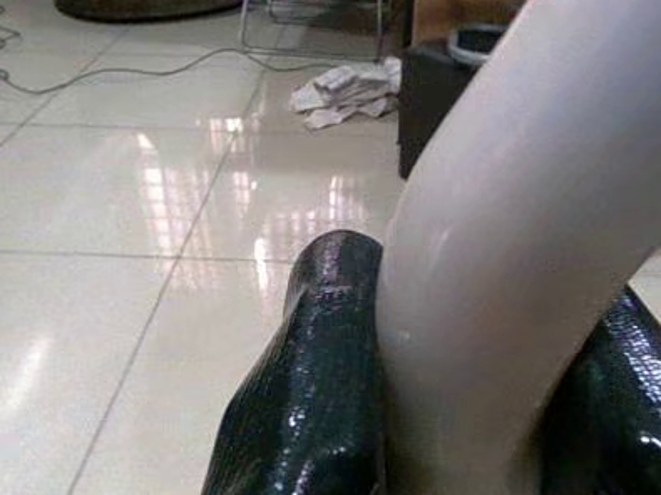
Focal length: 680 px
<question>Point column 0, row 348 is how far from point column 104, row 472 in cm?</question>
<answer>28.9</answer>
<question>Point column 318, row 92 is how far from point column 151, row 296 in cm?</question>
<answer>78.1</answer>
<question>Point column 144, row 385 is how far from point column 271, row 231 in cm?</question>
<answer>38.7</answer>
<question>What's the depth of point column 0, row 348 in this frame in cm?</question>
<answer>102.1</answer>
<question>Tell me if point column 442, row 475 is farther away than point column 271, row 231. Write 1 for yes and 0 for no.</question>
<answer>0</answer>
